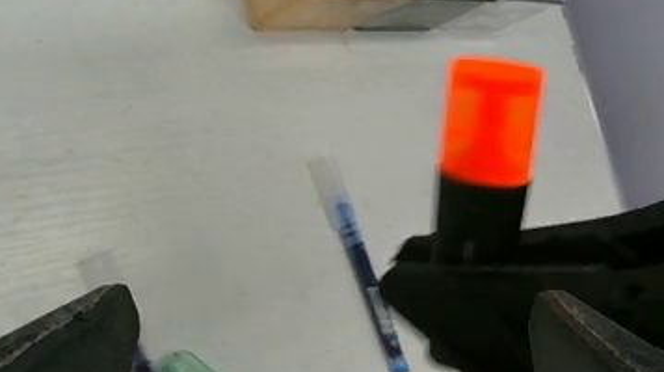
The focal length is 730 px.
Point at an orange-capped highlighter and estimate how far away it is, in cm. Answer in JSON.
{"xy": [491, 118], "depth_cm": 18.6}
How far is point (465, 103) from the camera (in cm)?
18.8
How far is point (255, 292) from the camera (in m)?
0.399
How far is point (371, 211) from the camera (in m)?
0.462
